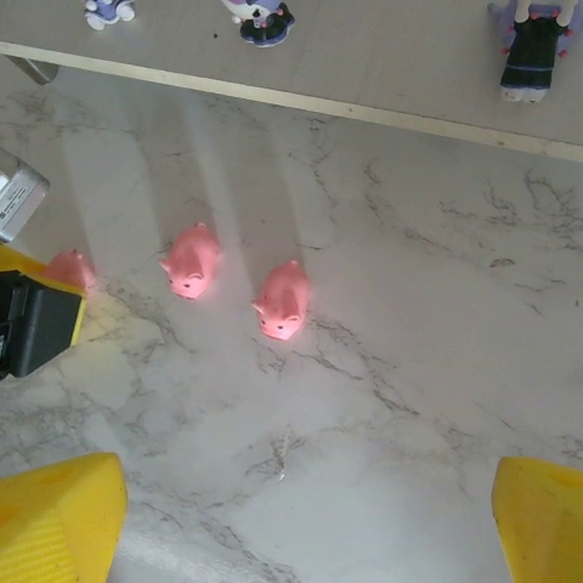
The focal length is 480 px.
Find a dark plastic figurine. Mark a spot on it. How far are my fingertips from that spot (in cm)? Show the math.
Where the fingertips would meet: at (308, 479), depth ~ 9.3 cm
Dark plastic figurine: at (266, 21), depth ~ 26.0 cm
Ahead = object depth - fingertip depth = 26.0 - 9.3 = 16.7 cm
Right of the fingertips ~ -2.2 cm
Down from the fingertips ~ -18.6 cm
Straight-line distance = sqrt(ahead**2 + right**2 + down**2) = sqrt(16.7**2 + (-2.2)**2 + (-18.6)**2) = 25.1 cm
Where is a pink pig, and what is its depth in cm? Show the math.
Location: (283, 304)
Edges: (266, 333), (303, 270)
Size in pixels = sqrt((303 - 266)**2 + (333 - 270)**2) = 73 px
Physical size ~ 4.5 cm
Depth = focal length * physical size / size in pixels = 480 * 4.5 / 73 = 29.6 cm
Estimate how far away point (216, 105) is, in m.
0.354
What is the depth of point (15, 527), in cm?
6.3
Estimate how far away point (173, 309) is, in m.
0.329
